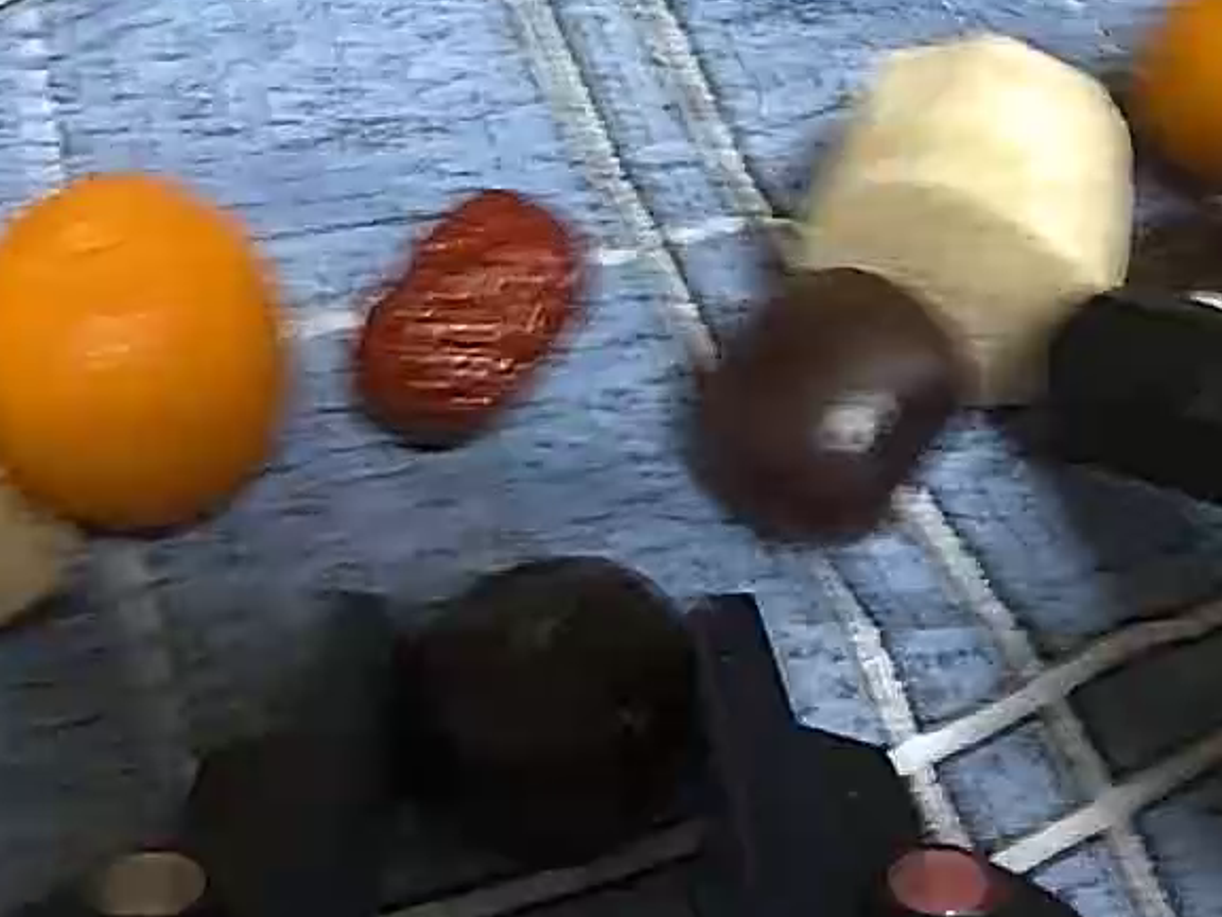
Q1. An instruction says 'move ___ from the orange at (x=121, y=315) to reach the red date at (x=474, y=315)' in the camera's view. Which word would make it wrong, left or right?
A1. left

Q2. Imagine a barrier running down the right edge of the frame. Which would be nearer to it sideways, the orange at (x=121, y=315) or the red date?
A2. the red date

